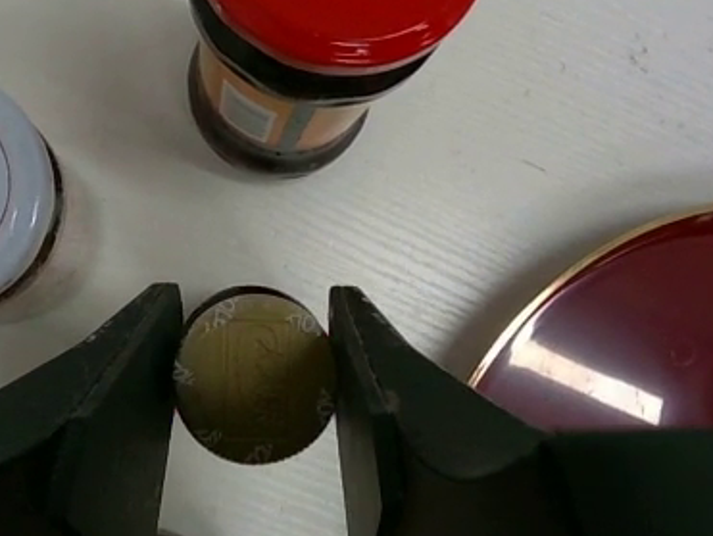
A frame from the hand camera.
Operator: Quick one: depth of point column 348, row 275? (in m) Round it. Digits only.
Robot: 0.28
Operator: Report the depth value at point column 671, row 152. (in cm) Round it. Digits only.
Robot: 32
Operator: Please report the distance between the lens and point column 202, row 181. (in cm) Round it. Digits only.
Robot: 27
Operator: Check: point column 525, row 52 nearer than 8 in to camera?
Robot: No
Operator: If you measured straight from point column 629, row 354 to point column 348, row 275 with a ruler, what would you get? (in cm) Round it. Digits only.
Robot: 11
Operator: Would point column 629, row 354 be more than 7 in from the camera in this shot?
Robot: Yes
